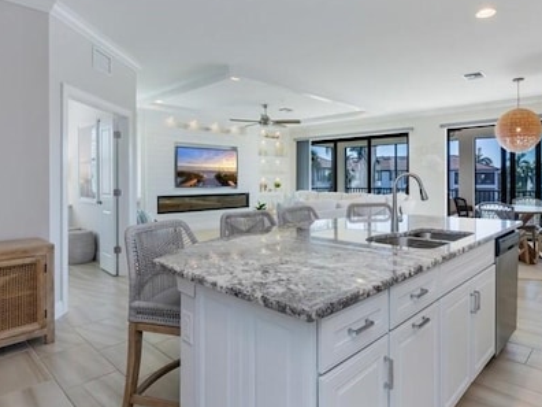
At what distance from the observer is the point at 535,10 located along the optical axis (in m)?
2.82

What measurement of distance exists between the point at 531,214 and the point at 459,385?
13.1ft

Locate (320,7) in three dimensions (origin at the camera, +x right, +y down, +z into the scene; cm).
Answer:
(44, -166, 304)

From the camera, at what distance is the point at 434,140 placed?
24.5ft

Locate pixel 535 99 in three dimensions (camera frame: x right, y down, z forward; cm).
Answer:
(467, -183, 589)

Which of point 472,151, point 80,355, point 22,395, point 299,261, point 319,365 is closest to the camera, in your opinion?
point 319,365

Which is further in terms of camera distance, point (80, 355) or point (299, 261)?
point (80, 355)

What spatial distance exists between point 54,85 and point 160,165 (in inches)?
183

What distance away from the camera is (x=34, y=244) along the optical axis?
10.1 feet

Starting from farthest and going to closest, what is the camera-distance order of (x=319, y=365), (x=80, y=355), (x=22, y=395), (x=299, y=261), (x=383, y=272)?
1. (x=80, y=355)
2. (x=22, y=395)
3. (x=299, y=261)
4. (x=383, y=272)
5. (x=319, y=365)

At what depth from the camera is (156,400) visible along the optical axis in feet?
6.16

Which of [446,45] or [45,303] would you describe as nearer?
[45,303]

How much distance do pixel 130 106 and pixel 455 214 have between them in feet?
21.7

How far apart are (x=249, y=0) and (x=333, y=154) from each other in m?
7.36

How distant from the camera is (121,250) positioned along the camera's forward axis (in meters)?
4.95

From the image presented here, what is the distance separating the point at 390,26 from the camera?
10.9 ft

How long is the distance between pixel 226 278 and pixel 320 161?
30.2ft

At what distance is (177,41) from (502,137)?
4089 mm

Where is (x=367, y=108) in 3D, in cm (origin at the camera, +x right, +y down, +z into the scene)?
(203, -196, 741)

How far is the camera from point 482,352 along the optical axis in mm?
2060

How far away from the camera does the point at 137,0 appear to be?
10.2 ft

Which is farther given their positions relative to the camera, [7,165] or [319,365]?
[7,165]

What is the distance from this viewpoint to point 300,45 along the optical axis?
3969 mm
